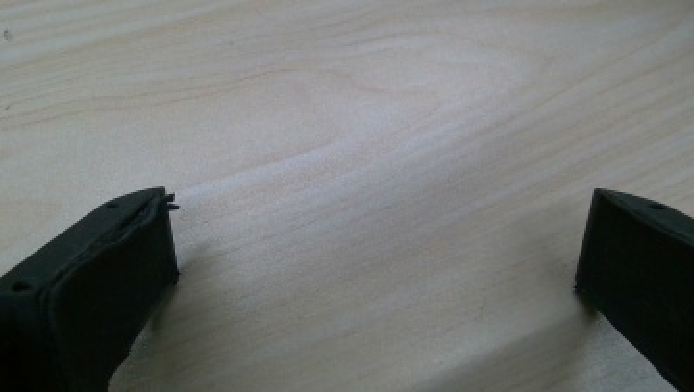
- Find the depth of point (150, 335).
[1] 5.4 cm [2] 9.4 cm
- 2
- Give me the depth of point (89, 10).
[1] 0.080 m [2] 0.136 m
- 2
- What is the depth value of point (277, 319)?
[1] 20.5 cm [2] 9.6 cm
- 2
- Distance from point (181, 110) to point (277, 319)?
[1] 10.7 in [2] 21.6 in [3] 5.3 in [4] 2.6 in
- 4
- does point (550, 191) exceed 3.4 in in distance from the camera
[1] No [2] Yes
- 2
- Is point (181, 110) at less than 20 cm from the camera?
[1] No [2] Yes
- 2
